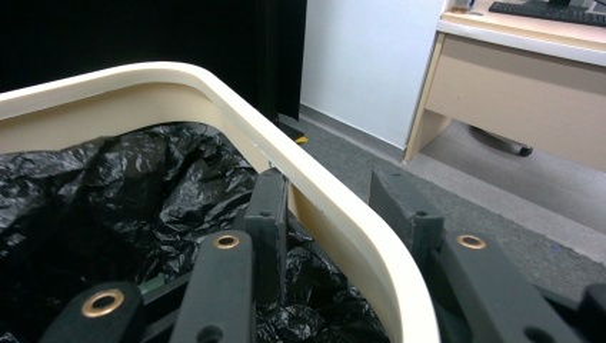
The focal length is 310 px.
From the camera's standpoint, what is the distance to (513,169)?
5.331 ft

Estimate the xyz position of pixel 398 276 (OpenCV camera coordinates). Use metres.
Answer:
(0.019, 0.021, 0.062)

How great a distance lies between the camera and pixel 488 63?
1.209 metres

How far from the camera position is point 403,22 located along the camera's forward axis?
133.5 centimetres

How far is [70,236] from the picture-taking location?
13.7 cm

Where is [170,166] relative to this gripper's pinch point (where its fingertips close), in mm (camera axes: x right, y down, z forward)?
(-74, -9, 42)

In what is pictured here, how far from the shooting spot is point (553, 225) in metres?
1.334

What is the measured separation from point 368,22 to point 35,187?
1554 millimetres

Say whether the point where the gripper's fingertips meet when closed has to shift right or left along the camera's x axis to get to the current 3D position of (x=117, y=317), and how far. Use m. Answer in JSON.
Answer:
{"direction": "left", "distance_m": 0.039}

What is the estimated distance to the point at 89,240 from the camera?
0.469 ft

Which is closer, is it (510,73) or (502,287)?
(502,287)

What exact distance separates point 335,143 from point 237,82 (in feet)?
2.112

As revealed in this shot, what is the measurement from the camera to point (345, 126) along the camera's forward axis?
183.5cm

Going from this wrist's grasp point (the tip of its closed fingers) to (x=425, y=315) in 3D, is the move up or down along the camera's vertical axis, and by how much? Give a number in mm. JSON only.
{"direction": "down", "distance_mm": 20}

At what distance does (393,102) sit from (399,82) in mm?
108

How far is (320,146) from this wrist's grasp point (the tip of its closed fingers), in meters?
1.674

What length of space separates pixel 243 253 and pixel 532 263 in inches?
58.12

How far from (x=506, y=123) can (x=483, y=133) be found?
0.679m

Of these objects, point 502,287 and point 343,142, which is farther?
point 343,142

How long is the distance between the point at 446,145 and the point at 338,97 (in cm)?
68.8

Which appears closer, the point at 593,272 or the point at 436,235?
the point at 436,235

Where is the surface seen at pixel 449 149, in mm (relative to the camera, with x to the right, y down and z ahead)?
(841, -125, 1763)

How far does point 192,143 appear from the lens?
0.539ft

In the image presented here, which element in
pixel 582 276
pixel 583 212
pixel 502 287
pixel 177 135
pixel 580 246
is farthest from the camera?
pixel 583 212

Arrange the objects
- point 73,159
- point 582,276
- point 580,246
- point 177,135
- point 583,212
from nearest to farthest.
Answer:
1. point 73,159
2. point 177,135
3. point 582,276
4. point 580,246
5. point 583,212

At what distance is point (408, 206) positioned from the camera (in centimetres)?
7.7

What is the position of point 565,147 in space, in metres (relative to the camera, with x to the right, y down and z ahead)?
(0.997, -0.089, 1.165)
